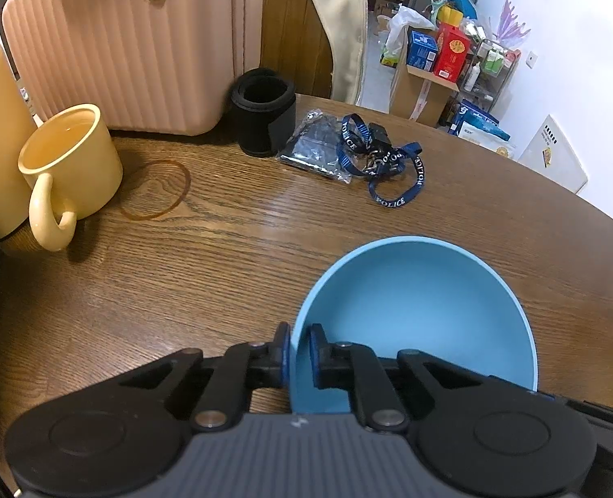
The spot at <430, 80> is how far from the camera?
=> That's 1.335 meters.
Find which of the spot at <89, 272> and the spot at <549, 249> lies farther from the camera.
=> The spot at <549, 249> is more distant.
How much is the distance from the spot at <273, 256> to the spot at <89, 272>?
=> It comes to 0.164 meters.
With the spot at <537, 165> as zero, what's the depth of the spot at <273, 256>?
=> Depth difference is -0.788 meters.
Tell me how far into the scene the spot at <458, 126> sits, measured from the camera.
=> The spot at <458, 126> sits about 1.364 meters away.
